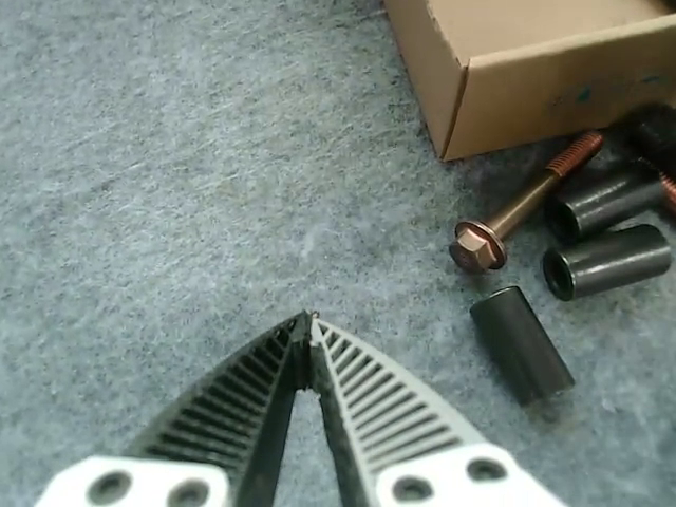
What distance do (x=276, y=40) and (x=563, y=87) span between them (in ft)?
0.405

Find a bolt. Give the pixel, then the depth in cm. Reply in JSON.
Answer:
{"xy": [518, 211], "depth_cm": 16.4}

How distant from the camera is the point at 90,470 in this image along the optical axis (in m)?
0.073

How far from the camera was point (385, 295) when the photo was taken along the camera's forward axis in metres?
0.168

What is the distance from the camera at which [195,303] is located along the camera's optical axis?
0.563 feet

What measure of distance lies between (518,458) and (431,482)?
90 mm

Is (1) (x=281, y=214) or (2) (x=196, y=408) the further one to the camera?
(1) (x=281, y=214)

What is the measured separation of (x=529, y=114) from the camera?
0.164 metres

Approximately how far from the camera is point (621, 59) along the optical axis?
14.7cm

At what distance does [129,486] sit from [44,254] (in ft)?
0.467

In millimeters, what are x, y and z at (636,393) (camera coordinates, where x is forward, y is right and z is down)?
(151, 94, 44)

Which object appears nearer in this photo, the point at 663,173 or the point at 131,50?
the point at 663,173

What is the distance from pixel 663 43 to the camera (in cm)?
14.4

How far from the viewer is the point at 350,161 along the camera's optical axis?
18.8 centimetres

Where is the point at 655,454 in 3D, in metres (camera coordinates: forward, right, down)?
(0.144, 0.096, 0.061)

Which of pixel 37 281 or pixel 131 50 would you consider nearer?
pixel 37 281

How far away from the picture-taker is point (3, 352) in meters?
0.171

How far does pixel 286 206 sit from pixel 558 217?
98 mm
